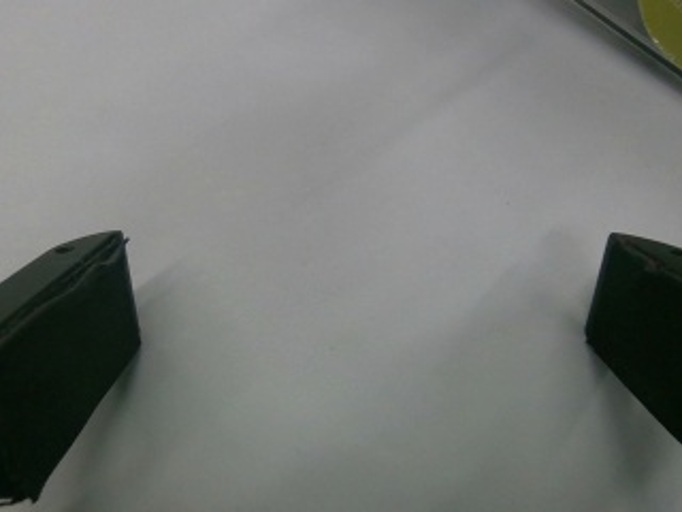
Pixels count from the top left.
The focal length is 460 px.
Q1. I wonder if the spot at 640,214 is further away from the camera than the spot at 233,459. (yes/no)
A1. Yes

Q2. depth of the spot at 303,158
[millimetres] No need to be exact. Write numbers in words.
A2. One hundred fourteen millimetres

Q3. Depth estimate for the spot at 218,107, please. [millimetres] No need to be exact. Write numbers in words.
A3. One hundred twenty millimetres

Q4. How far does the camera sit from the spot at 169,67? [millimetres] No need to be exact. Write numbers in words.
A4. One hundred twenty-five millimetres

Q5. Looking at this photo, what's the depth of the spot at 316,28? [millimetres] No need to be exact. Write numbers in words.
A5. One hundred thirty-one millimetres

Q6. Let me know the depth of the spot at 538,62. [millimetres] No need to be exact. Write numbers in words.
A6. One hundred twenty-eight millimetres

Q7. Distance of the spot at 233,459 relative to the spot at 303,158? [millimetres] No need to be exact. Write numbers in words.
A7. Sixty-nine millimetres

